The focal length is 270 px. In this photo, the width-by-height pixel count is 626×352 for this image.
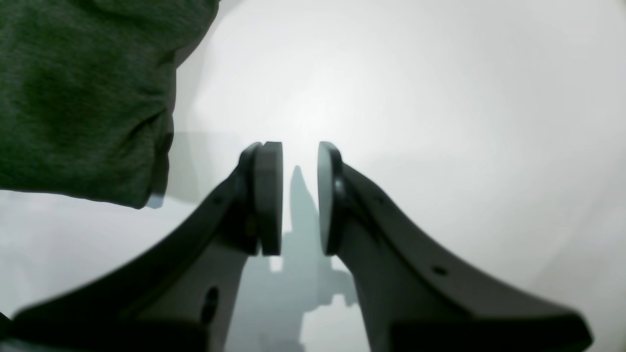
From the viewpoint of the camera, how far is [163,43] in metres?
0.141

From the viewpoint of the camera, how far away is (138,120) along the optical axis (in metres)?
0.135

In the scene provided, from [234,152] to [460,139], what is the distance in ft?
0.483

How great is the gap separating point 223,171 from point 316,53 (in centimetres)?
9.2

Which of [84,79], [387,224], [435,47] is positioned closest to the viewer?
[387,224]

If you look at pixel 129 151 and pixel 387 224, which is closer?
pixel 387 224

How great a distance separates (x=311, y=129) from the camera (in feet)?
0.551

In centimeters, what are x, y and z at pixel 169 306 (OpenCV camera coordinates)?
(-2.7, 2.5, 5.1)

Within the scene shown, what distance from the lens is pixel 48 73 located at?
117 millimetres

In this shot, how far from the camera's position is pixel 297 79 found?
0.538 feet

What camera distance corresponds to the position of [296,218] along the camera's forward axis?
173 millimetres

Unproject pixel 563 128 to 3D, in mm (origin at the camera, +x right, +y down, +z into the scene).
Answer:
(174, -33, 185)

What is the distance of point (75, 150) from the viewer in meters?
0.122

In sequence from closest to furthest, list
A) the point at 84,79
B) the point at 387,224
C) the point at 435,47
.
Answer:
the point at 387,224 < the point at 84,79 < the point at 435,47

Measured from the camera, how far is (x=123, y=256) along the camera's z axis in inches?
6.49

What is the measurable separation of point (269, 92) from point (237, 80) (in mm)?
20

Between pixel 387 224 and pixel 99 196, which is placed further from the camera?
pixel 99 196

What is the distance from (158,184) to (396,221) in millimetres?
148

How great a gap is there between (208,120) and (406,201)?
0.137 metres

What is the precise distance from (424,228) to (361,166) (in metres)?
0.061

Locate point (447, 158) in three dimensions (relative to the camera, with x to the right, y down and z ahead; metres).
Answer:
(0.089, -0.012, 0.179)

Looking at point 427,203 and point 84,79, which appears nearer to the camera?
point 84,79

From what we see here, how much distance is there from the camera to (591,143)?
7.41 inches
